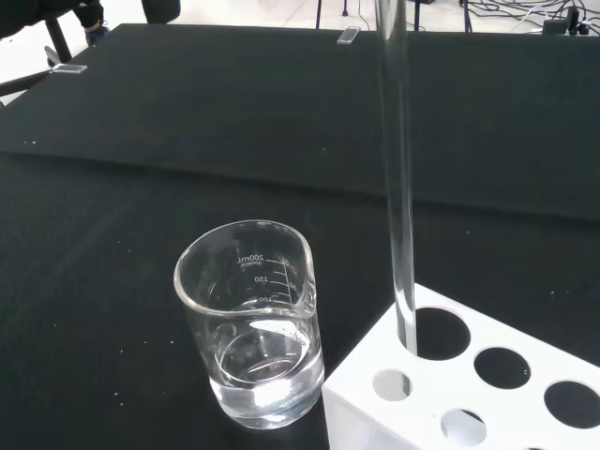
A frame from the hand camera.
Input: i need the depth for the spot at pixel (454, 71)
Tell me briefly.
Output: 61.4 cm from the camera.
Input: The spot at pixel (246, 414) is how far from the spot at pixel (146, 123)? Answer in a sentence.
Output: The distance is about 37.7 cm.
Input: From where this photo was taken, how far away is the spot at pixel (246, 414)? Tell me briefly.
Output: Depth: 30.6 cm.
